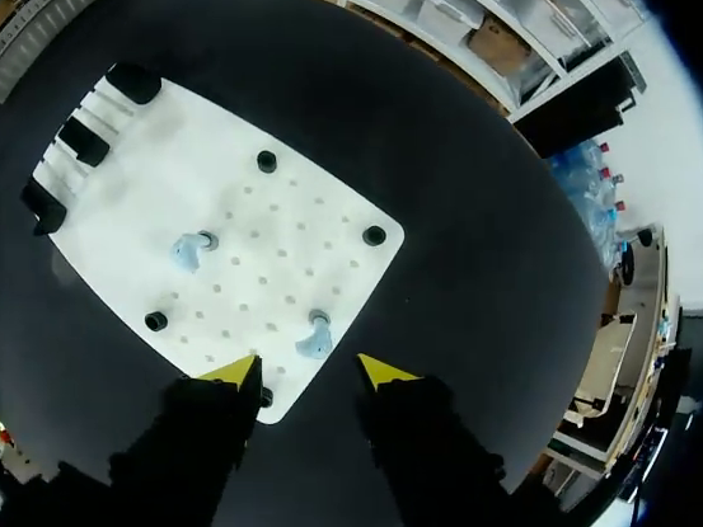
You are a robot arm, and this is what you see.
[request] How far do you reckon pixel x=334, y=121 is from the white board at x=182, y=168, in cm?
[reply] Around 11 cm
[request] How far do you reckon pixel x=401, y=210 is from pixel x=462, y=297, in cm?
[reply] Around 8 cm
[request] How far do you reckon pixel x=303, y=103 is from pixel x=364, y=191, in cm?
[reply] Around 8 cm
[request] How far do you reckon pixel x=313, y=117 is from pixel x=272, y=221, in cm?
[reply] Around 8 cm
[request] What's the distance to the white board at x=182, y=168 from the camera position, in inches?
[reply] Around 6 in
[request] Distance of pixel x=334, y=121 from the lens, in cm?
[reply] Around 17 cm
